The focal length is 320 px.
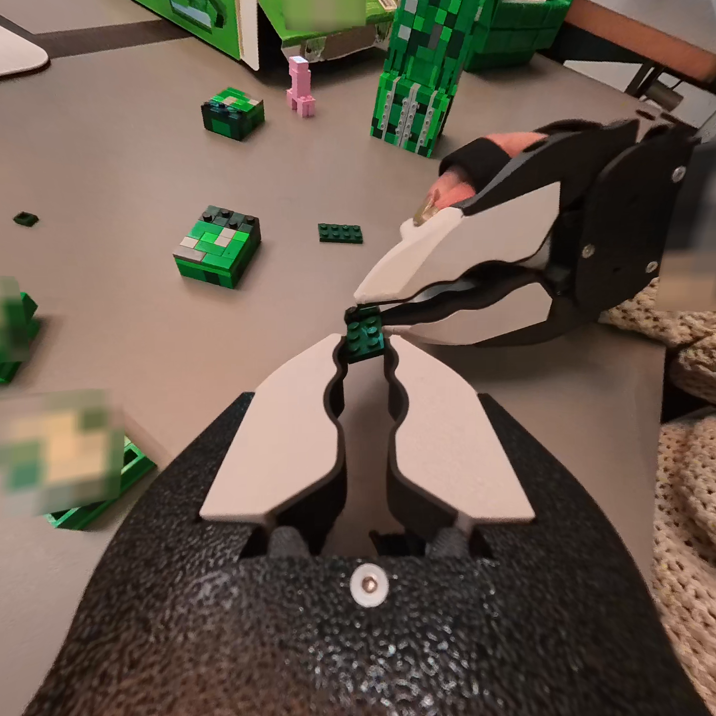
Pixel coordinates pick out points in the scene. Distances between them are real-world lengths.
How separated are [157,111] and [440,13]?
0.246 metres

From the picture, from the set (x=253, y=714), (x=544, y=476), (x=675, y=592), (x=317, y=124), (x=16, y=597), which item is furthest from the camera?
(x=317, y=124)

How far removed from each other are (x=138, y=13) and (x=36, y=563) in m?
0.552

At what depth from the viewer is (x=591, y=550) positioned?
56 millimetres

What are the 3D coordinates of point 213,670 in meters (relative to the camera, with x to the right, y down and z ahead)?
(-0.018, 0.040, 0.041)

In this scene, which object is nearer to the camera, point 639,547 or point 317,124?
point 639,547

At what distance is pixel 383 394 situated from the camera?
0.178 meters

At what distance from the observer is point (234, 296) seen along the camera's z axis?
196 millimetres

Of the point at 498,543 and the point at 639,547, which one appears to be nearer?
the point at 498,543

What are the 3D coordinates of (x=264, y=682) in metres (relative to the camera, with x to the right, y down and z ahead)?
(-0.012, 0.041, 0.040)

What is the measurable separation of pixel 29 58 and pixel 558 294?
45.3 centimetres

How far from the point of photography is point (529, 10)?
0.446 m

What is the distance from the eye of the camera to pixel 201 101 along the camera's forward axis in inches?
11.99

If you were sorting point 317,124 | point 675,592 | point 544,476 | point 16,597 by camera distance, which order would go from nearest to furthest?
point 544,476 → point 16,597 → point 675,592 → point 317,124

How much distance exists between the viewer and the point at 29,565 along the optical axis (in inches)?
4.62

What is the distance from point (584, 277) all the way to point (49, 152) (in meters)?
0.348

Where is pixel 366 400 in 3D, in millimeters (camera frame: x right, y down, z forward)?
(5, 23, 175)

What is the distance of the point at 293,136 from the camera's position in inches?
11.92

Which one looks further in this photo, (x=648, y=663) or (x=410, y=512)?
(x=410, y=512)

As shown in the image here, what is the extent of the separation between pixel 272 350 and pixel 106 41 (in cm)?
39.9

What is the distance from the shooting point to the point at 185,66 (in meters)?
0.334

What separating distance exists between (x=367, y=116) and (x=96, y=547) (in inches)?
16.40

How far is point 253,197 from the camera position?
0.247 m
